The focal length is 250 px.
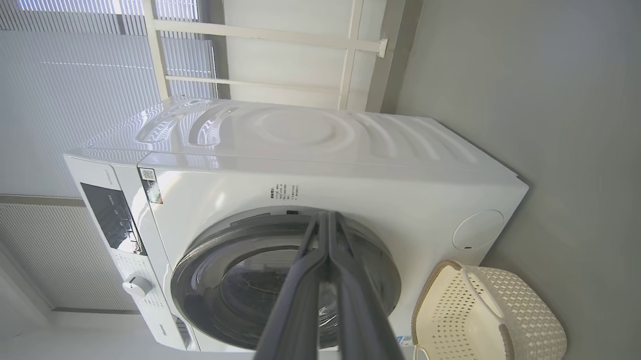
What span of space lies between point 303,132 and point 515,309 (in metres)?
0.49

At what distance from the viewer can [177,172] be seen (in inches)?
14.71

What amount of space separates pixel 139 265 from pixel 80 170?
0.21 metres

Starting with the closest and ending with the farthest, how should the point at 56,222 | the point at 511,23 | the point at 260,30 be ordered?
the point at 511,23 < the point at 260,30 < the point at 56,222

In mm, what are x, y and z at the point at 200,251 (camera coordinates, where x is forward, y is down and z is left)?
(400, 118, 199)

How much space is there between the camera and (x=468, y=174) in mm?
442

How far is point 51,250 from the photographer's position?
1462 mm

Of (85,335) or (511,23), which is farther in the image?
(85,335)

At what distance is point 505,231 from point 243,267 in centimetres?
54.3

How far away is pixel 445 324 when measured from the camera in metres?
0.59

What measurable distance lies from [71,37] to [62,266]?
4.832 feet

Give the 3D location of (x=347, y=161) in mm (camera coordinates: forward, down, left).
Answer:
(448, -34, -48)

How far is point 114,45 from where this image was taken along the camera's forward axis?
0.99 m

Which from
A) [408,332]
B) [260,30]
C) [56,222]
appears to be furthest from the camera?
[56,222]

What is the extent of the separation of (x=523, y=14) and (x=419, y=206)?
457 mm

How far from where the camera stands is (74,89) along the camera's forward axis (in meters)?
1.06

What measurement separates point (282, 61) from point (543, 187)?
102.3 centimetres

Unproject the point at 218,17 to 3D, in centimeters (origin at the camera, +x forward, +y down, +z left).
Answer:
(99.0, -67.8, 42.8)

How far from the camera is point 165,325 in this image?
585mm

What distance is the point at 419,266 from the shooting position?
52.4 centimetres

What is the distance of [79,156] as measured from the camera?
367mm

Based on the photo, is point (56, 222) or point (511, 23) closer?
point (511, 23)

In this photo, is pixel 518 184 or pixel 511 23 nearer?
pixel 518 184
